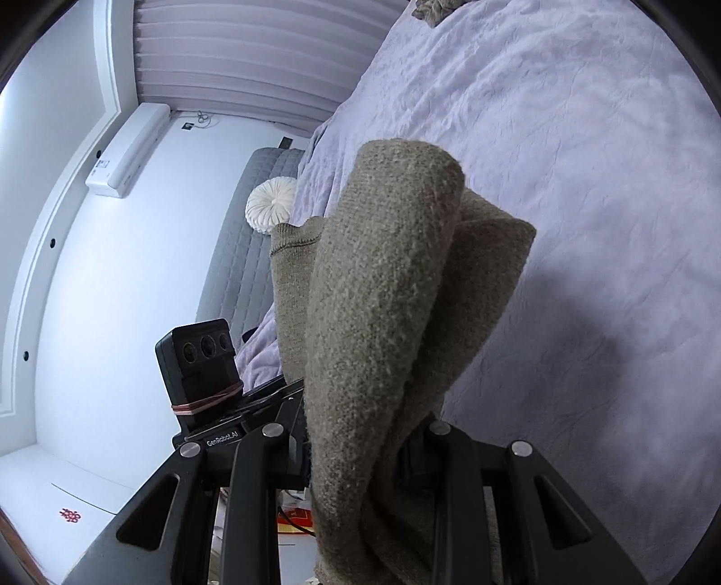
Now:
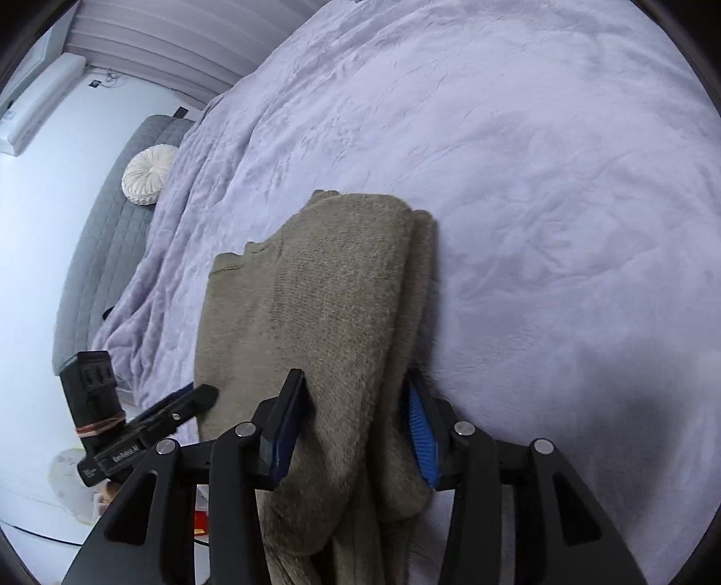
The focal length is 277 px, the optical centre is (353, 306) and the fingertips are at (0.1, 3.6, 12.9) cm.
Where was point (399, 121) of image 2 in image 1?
[532, 195]
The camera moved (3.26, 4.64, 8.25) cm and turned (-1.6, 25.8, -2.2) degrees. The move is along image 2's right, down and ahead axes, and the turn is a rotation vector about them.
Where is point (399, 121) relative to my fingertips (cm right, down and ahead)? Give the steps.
Same point in image 1: (532, 195)
Lens distortion: too large to triangulate
Depth by eye: about 20.3 cm
Right of the camera: about 4.2 cm
Down from the camera: about -16.5 cm
Offset = (right, down, depth) - fingertips = (4.2, -16.5, 20.3) - (0.1, 3.6, 12.9) = (4.1, -20.1, 7.4) cm
Between the fingers? no
